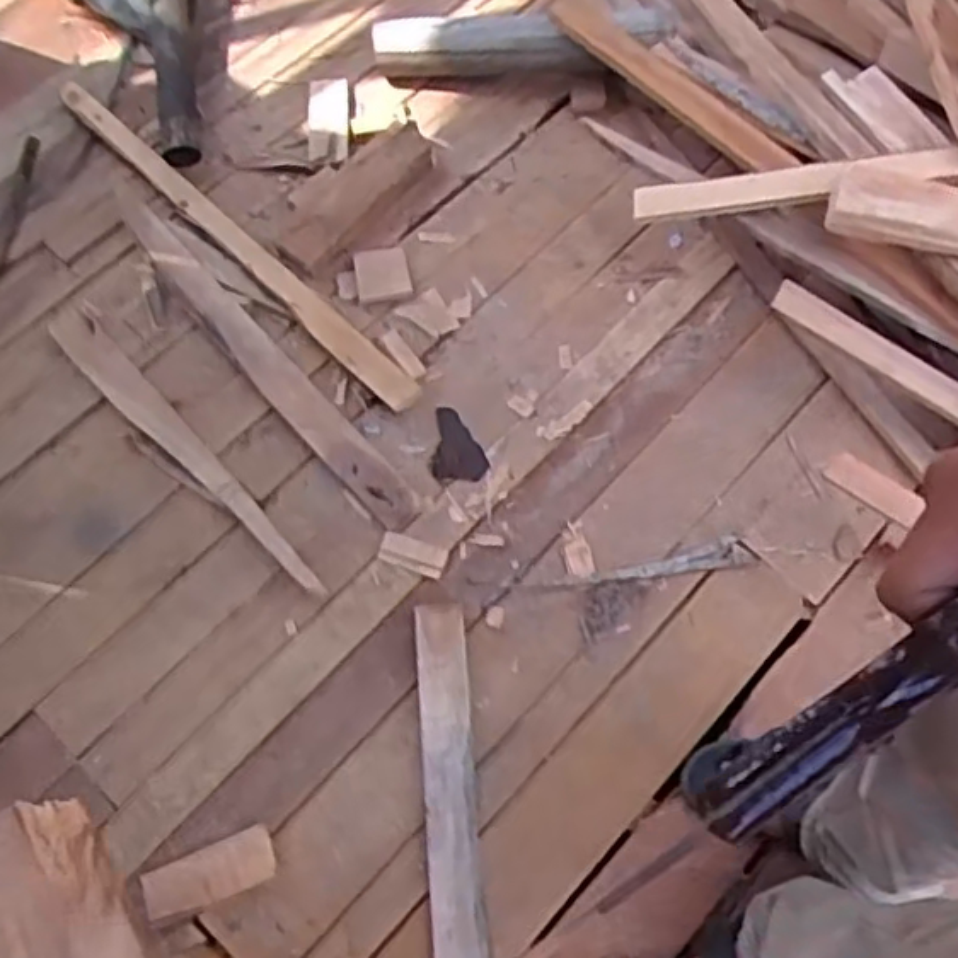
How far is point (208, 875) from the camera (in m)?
1.09
